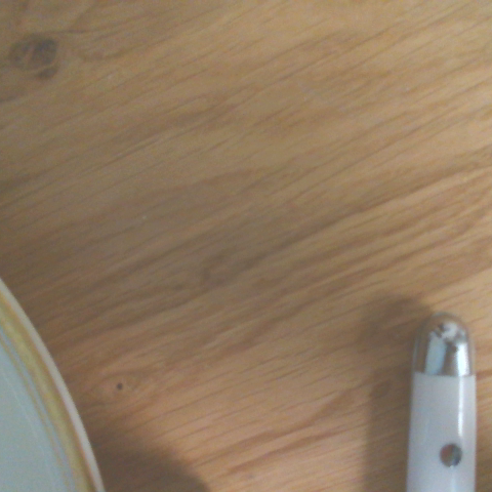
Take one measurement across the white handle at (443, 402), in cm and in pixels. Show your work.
True size ≈ 1.4 cm
Endpoints: (410, 402), (476, 402)
Size in the image = 476 - 410 = 66 px
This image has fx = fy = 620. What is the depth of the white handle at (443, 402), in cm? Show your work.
Distance = focal length · true size / size in the image = 620 · 1.4 / 66 = 13.2 cm
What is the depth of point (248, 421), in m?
0.143
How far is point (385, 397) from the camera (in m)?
0.143
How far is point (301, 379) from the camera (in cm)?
14.3
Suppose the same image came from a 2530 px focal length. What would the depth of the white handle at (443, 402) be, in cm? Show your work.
Distance = focal length · true size / size in the image = 2530 · 1.4 / 66 = 53.7 cm
